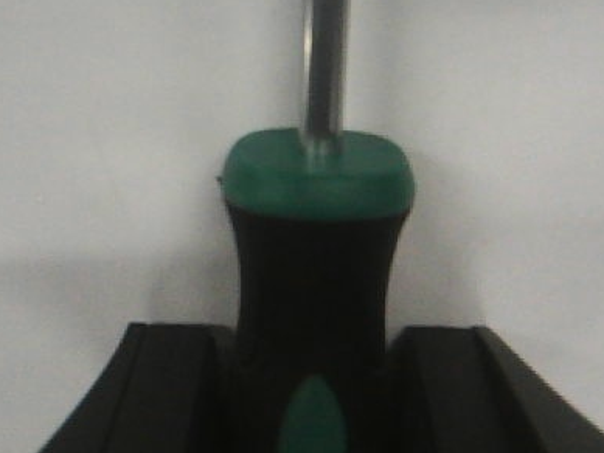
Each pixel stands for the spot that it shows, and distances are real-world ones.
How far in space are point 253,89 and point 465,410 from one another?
0.051m

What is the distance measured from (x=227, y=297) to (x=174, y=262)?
1.0cm

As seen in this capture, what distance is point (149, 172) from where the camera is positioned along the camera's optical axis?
0.119 metres

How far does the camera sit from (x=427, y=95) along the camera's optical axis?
0.115 meters

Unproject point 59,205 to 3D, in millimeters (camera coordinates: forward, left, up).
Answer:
(129, 40, 4)

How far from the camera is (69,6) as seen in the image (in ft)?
0.383

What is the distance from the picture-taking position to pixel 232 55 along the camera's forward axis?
114mm

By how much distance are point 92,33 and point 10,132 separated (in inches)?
0.87

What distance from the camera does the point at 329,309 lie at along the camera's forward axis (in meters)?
0.108

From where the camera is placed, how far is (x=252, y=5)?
0.346ft

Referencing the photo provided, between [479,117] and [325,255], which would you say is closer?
[325,255]

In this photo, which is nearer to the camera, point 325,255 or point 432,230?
point 325,255

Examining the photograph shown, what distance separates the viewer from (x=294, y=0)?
0.333 feet

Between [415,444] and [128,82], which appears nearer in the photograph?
[415,444]

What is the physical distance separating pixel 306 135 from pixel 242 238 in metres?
0.015

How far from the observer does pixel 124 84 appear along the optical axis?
4.75 inches

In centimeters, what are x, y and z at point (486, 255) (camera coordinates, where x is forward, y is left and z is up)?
(12.2, -2.9, -0.5)

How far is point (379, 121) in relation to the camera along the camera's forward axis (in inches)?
4.37

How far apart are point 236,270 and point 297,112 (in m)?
0.028

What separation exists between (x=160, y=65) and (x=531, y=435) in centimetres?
7.6

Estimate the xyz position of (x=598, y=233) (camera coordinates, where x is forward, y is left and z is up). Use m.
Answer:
(0.123, -0.047, -0.001)
